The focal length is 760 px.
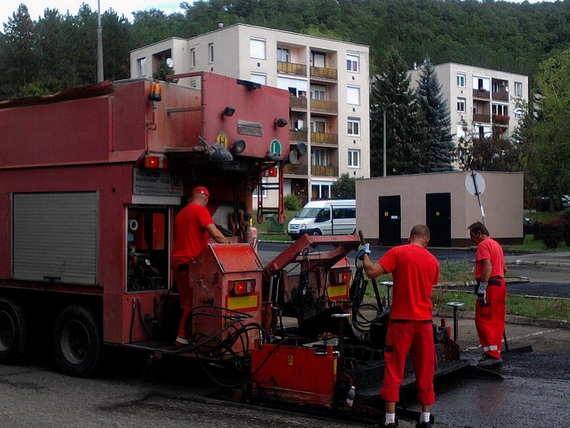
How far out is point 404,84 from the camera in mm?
66297

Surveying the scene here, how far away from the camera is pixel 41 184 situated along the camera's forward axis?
9.09 metres

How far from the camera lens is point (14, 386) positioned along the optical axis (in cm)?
833

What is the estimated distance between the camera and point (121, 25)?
2516 inches

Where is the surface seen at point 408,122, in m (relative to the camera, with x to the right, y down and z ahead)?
(10.48, -7.75, 65.84)

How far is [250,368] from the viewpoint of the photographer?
7770 millimetres

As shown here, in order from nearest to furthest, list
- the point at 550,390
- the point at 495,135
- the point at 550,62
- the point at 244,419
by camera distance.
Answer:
the point at 244,419 < the point at 550,390 < the point at 550,62 < the point at 495,135

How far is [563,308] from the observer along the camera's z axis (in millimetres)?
13282

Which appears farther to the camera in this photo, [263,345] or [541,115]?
[541,115]

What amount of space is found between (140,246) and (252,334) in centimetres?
183

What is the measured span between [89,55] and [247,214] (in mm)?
55802

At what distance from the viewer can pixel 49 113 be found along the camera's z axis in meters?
9.01

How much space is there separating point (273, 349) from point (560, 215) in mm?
33411

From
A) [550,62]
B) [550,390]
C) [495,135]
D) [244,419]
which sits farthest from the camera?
[495,135]

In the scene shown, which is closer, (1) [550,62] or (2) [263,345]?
(2) [263,345]

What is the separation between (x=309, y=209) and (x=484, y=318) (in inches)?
1311

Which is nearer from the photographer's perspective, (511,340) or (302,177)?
(511,340)

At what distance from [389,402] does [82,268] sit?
398 cm

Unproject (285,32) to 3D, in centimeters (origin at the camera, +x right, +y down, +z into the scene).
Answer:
(2, -1460, 6243)

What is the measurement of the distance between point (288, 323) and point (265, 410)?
5.68 meters

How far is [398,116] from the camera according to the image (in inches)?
2611

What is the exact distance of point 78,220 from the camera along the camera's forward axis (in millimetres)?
8728

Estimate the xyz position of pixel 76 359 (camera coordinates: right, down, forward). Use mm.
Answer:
(-2482, 1721, 8896)
